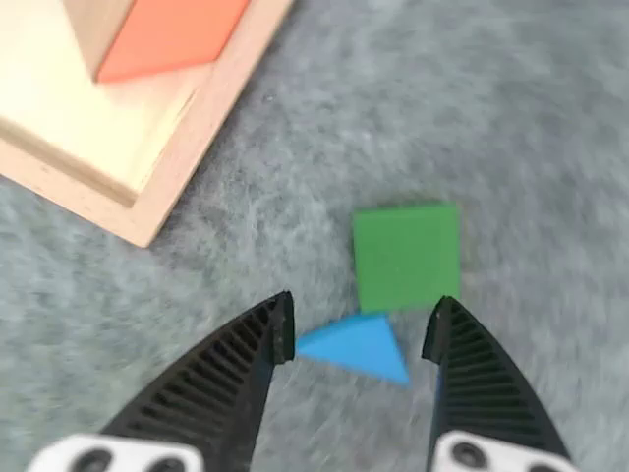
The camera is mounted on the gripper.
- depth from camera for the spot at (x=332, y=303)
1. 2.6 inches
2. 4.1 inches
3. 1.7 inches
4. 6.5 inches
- 4
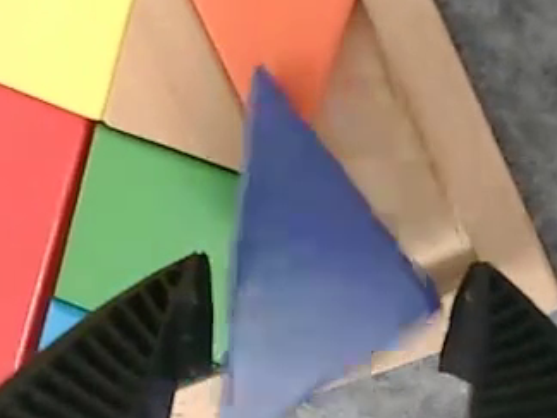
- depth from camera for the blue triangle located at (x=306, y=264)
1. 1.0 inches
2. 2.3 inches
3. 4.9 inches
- 3
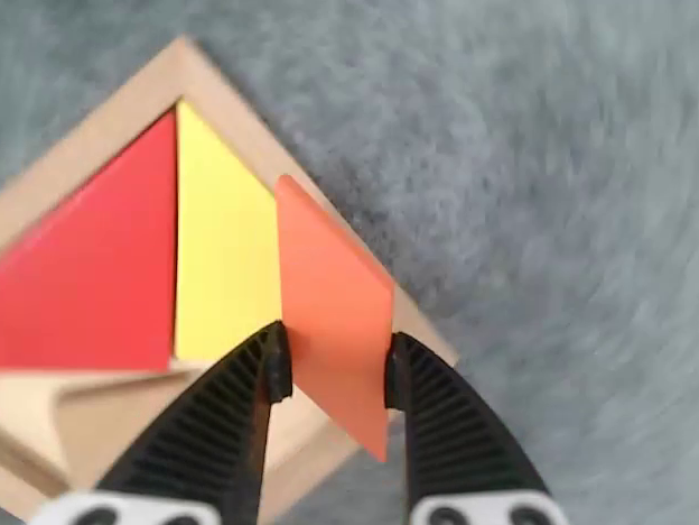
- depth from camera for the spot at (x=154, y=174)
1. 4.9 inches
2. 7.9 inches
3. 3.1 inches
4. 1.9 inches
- 1
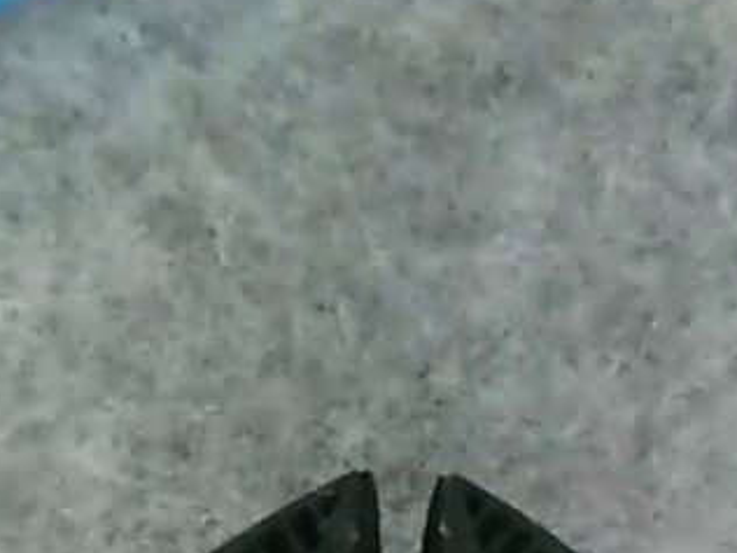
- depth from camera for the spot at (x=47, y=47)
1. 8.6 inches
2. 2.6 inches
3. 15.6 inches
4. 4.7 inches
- 4
